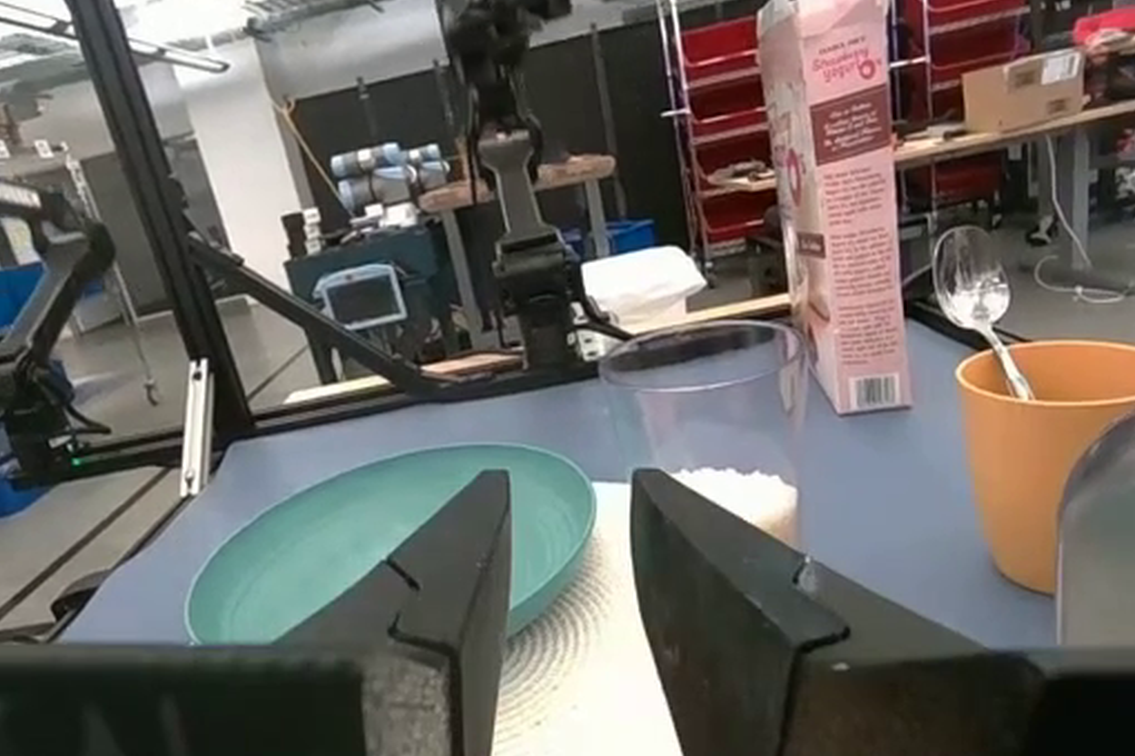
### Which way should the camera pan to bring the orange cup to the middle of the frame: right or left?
right

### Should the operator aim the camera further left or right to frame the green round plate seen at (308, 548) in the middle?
left

